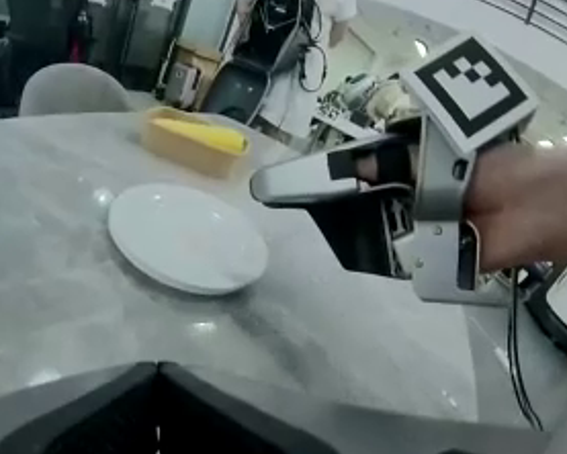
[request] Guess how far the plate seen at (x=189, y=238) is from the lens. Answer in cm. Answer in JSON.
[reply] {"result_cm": 29.6}
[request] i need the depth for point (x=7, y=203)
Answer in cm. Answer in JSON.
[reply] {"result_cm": 20.1}
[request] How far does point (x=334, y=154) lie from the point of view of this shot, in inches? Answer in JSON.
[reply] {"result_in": 8.6}
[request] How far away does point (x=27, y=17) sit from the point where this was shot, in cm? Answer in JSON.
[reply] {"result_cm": 131.3}
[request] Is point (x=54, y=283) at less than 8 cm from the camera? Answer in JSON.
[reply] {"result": false}
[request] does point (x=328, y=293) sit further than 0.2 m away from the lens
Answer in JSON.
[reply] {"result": true}
